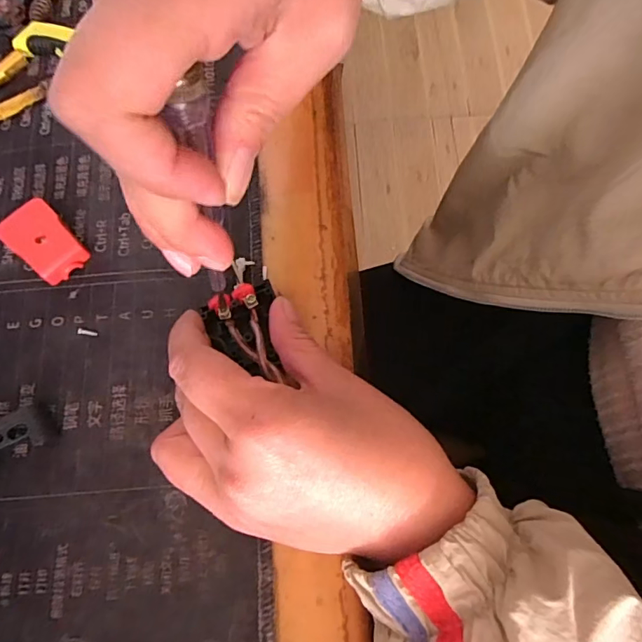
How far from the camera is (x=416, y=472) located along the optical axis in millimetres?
174

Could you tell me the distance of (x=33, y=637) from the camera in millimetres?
201

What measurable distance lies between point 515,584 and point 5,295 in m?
0.272

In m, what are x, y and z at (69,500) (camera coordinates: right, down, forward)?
(-0.116, 0.083, 0.219)

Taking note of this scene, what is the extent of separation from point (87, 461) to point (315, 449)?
125 mm

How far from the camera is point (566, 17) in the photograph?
24.0 cm

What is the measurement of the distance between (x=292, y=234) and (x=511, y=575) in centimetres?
19.0

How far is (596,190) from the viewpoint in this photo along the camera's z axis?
0.250 m

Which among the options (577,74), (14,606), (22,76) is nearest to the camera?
(14,606)

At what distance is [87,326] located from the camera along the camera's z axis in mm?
248

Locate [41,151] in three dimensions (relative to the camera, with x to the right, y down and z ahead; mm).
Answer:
(-161, -97, 286)

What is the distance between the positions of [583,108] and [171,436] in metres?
0.269

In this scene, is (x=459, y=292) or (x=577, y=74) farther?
(x=459, y=292)

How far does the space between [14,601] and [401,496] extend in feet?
0.576

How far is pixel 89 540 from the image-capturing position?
0.213 m

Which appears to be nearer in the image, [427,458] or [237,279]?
[427,458]

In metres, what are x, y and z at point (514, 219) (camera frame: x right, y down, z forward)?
(0.132, -0.069, 0.330)

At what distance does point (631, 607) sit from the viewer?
6.00 inches

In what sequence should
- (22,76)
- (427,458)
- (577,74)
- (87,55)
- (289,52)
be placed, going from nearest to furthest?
(87,55)
(289,52)
(427,458)
(577,74)
(22,76)

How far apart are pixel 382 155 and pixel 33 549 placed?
3.773 feet

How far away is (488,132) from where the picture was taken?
32.0 cm

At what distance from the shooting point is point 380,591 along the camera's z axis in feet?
0.565

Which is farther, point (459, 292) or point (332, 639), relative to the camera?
point (459, 292)
